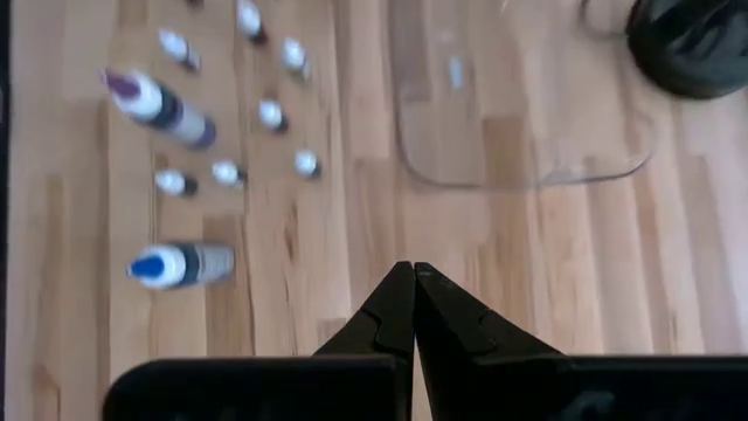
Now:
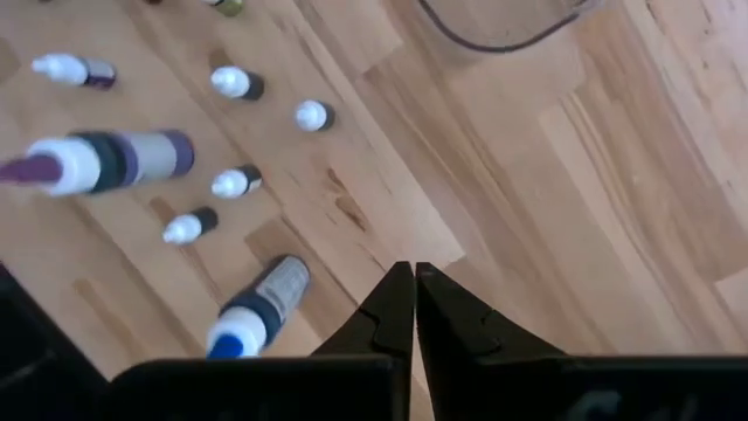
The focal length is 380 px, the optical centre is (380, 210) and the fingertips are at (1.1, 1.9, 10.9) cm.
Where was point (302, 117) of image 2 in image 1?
[299, 160]
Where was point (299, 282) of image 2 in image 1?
[223, 268]
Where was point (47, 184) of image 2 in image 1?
[119, 97]
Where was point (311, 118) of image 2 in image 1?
[304, 164]
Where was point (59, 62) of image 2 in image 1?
[175, 39]
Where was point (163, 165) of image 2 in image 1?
[193, 134]
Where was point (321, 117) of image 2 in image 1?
[311, 168]
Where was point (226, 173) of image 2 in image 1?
[227, 163]
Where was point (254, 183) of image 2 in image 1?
[239, 182]
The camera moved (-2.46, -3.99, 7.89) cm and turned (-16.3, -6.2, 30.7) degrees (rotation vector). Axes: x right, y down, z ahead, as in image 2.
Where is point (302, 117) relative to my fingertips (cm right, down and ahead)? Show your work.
Same point in image 1: (299, 160)
Lens distortion: small
Without the rotation = (299, 160) rotated by (16.3, 6.2, -30.7) degrees = (292, 92)
Shift in y = 92 - 117 = -25 px
Pixels from centre = 92 - 210 = -118 px
Depth = (focal length * move down - pixels from centre * move ahead) / shift = (380 * (-3.99) - (-118) * 7.89) / (-25) = (-1516.2 - (-931.02)) / (-25) = -585.18 / (-25) = 23.4 cm
Right of the camera = (x - centre x) * depth / focal length = (302 - 380) * 23.4 / 380 = -4.8 cm
Down from the camera = (y - centre y) * depth / focal length = (117 - 210) * 23.4 / 380 = -5.7 cm
From the fingertips = (right, down, depth) - fingertips = (-4.8, -5.7, 23.4) - (1.1, 1.9, 10.9) = (-5.9, -7.6, 12.5) cm
Is that point where the fingertips would close? no
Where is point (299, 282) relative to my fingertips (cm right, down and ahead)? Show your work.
Same point in image 1: (223, 268)
Lens distortion: small
Without the rotation = (223, 268) rotated by (16.3, 6.2, -30.7) degrees = (292, 221)
Shift in y = 221 - 282 = -61 px
Pixels from centre = 221 - 210 = 11 px
Depth = (focal length * move down - pixels from centre * move ahead) / shift = (380 * (-3.99) - 11 * 7.89) / (-61) = (-1516.2 - 86.79) / (-61) = -1602.99 / (-61) = 26.3 cm
Right of the camera = (x - centre x) * depth / focal length = (299 - 380) * 26.3 / 380 = -5.6 cm
Down from the camera = (y - centre y) * depth / focal length = (282 - 210) * 26.3 / 380 = 5.0 cm
From the fingertips = (right, down, depth) - fingertips = (-5.6, 5.0, 26.3) - (1.1, 1.9, 10.9) = (-6.7, 3.1, 15.4) cm
Is that point where the fingertips would close? no
